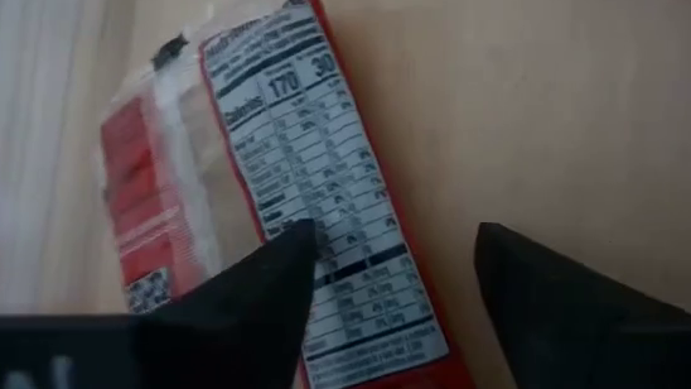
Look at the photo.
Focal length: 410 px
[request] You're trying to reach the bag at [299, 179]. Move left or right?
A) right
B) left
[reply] B
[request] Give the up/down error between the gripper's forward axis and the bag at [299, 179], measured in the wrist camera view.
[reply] up by 1.5cm
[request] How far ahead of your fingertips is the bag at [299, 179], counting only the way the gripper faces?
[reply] 0.8cm
